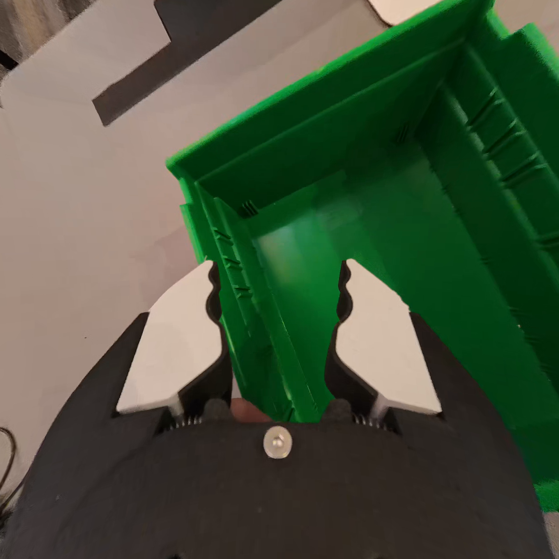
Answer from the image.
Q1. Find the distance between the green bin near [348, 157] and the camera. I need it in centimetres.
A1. Looks like 21.8 centimetres.

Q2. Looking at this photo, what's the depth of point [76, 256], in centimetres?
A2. It's roughly 29.8 centimetres from the lens.

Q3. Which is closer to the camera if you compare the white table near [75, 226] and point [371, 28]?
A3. It's point [371, 28].

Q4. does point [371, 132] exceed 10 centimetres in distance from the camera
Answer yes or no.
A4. Yes

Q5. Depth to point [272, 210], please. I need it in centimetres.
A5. Estimated at 24.5 centimetres.

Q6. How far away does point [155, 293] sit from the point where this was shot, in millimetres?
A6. Roughly 268 millimetres from the viewpoint.

